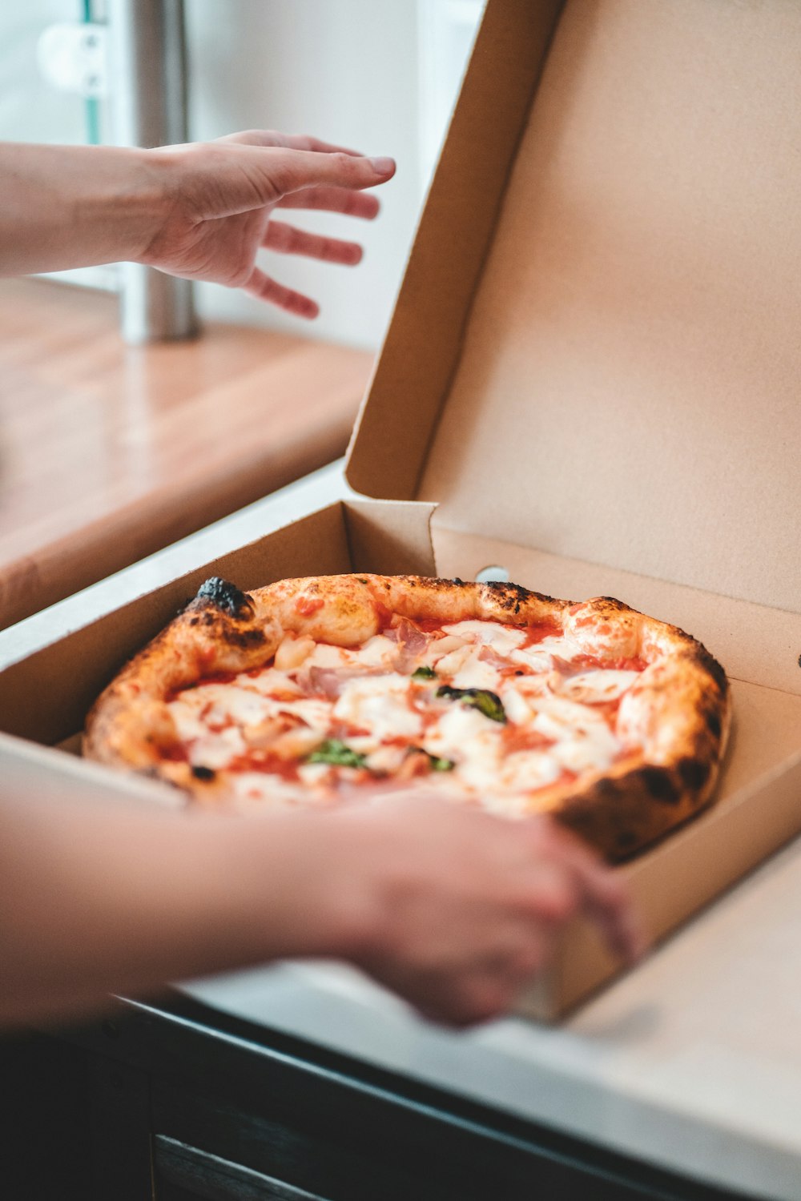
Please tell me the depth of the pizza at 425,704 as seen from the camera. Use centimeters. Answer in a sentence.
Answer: Along the camera's viewing axis, the pizza at 425,704 is 94.5 centimeters out.
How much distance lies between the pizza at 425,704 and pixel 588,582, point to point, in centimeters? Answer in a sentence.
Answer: The direct distance between the pizza at 425,704 and pixel 588,582 works out to 17.8 centimeters.
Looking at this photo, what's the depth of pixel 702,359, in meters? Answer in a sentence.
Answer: Pixel 702,359 is at a depth of 1.070 meters.
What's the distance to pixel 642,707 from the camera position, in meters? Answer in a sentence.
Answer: The distance from the camera to pixel 642,707 is 0.908 meters.
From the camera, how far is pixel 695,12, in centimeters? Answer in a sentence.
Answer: Seen from the camera, pixel 695,12 lies at a depth of 107.8 centimeters.
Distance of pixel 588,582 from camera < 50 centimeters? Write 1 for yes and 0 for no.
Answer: 0
